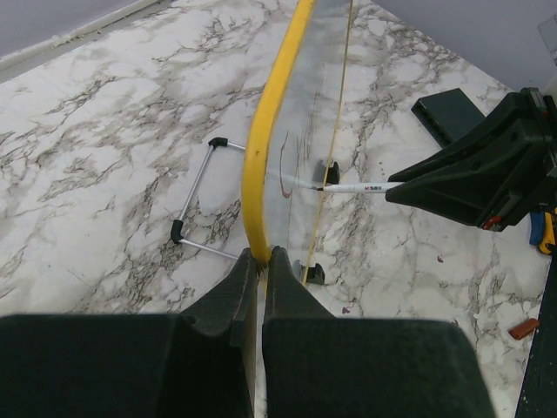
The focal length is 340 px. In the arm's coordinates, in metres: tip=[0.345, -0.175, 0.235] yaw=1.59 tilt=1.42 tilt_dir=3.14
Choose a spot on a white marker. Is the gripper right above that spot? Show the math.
White marker: at (360, 187)
Where the gripper would land: (265, 256)
Gap right in the image ≈ 0.102 m
Gap up in the image ≈ 0.125 m
Image right, in the arm's axes = (cos(yaw), sin(yaw)) = (cos(1.59), sin(1.59)) = (-0.019, 1.000)
Image up, in the arm's axes = (-sin(yaw), cos(yaw)) = (-1.000, -0.019)
Move = gap right * image right + gap up * image up = 0.102 * (-0.019, 1.000) + 0.125 * (-1.000, -0.019) = (-0.127, 0.100) m
Target = tip + move = (0.345, -0.175) + (-0.127, 0.100) = (0.218, -0.075) m
Length of the move = sqrt((-0.127)^2 + 0.100^2) = 0.162 m
Lined up (within 0.02 m)? 0.162 >= 0.02, so no
